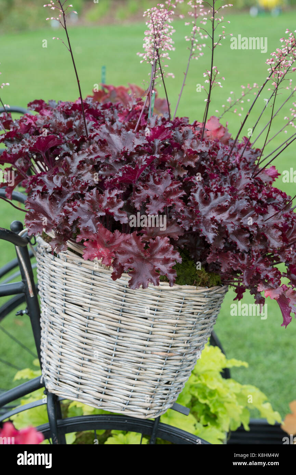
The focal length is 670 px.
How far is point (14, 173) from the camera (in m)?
1.430
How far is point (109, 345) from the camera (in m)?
1.299
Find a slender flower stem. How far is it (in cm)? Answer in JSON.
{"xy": [269, 127], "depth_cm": 134.8}
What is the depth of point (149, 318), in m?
1.275
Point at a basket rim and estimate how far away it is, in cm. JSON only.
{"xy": [125, 274], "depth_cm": 124.6}
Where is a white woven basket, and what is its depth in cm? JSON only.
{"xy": [118, 334], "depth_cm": 128.8}
